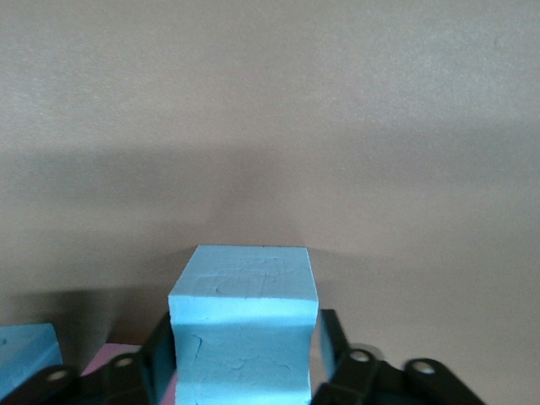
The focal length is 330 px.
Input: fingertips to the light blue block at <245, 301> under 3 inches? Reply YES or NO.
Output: YES
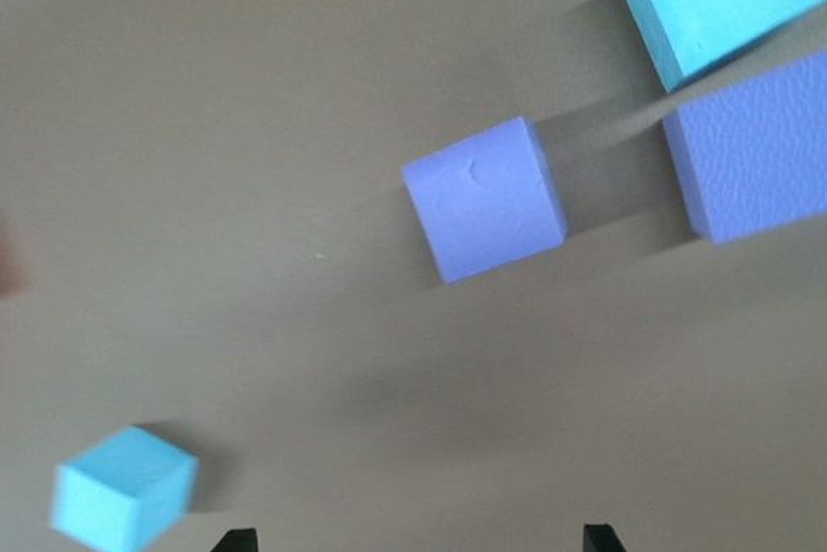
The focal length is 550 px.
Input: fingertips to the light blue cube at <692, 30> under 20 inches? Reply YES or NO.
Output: YES
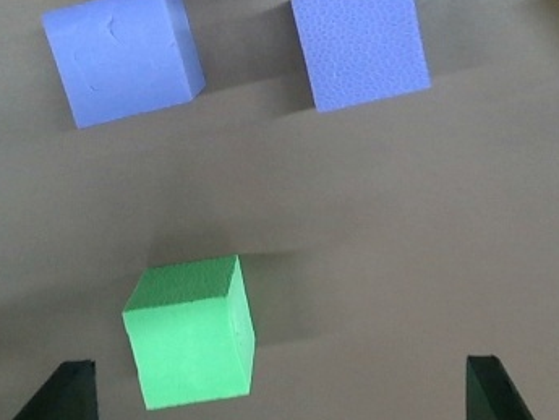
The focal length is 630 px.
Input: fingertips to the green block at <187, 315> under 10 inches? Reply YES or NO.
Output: YES
